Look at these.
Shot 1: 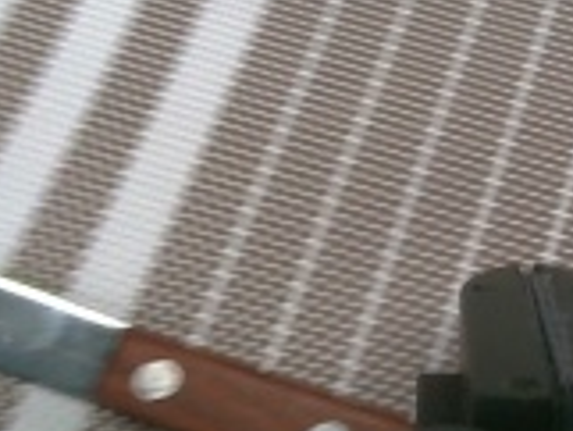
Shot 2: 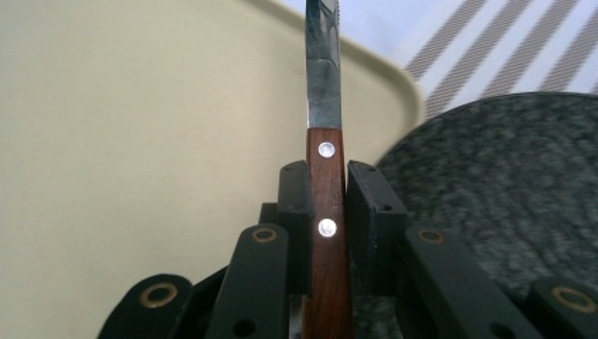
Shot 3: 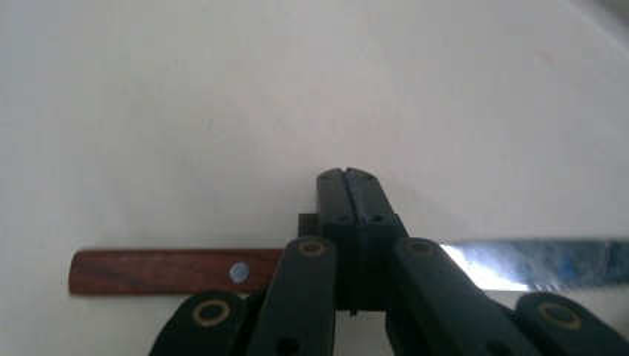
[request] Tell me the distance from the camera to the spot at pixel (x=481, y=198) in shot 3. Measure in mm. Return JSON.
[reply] {"answer_mm": 110}
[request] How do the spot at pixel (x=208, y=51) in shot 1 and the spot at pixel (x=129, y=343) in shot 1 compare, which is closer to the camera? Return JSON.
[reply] {"answer": "spot at pixel (x=129, y=343) in shot 1"}
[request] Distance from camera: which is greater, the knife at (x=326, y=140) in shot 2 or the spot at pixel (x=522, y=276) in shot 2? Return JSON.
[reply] {"answer": "spot at pixel (x=522, y=276) in shot 2"}
